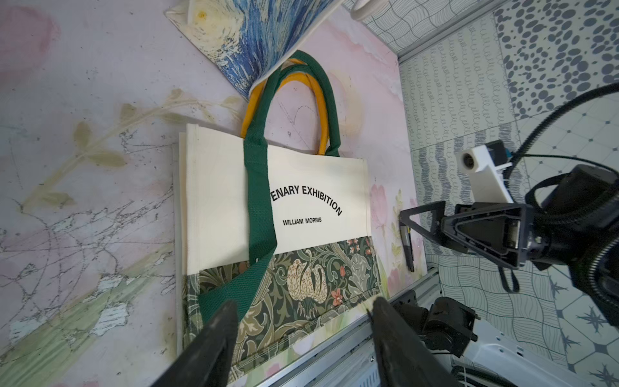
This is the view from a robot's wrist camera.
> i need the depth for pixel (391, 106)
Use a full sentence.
The camera sees pixel (391, 106) at a depth of 68.1 cm.
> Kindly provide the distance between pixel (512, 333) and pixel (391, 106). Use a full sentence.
The direct distance between pixel (512, 333) and pixel (391, 106) works out to 68.9 cm.
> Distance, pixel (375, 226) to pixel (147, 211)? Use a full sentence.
The vector from pixel (375, 226) to pixel (147, 211) has a length of 45.3 cm.
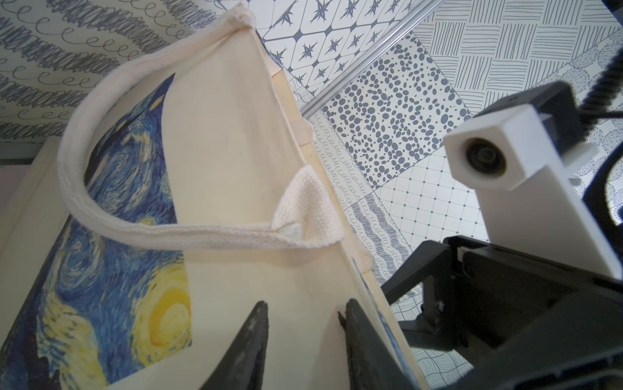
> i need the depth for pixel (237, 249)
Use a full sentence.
The camera sees pixel (237, 249) at a depth of 11.3 cm.
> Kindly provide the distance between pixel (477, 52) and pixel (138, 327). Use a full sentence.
The direct distance between pixel (477, 52) and pixel (138, 327) works out to 84.7 cm.
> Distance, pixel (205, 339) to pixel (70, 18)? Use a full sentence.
The vector from pixel (205, 339) to pixel (70, 18) has a length of 28.2 cm.
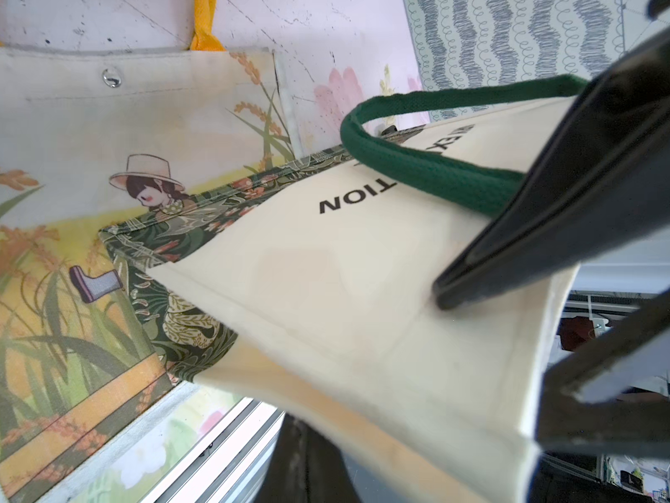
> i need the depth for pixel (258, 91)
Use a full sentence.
The camera sees pixel (258, 91) at a depth of 27.6 cm.
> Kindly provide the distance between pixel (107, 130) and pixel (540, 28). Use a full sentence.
The direct distance between pixel (107, 130) and pixel (540, 28) works out to 64.5 cm.
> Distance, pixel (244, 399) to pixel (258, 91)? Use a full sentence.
The vector from pixel (244, 399) to pixel (258, 91) has a length of 28.9 cm.
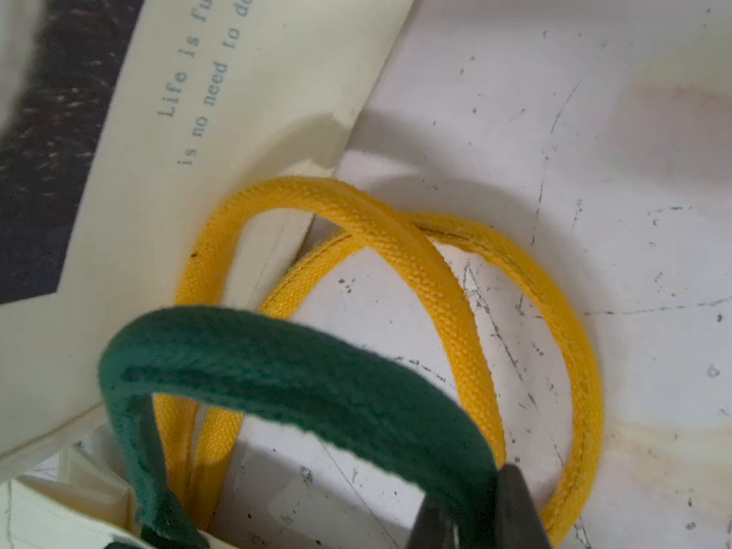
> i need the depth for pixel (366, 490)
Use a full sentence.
The camera sees pixel (366, 490) at a depth of 21.6 cm.
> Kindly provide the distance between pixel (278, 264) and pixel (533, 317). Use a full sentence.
The direct distance between pixel (278, 264) and pixel (533, 317) works out to 10.3 cm.
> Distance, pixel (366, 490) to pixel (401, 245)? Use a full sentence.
The vector from pixel (366, 490) to pixel (401, 245) has a length of 12.1 cm.
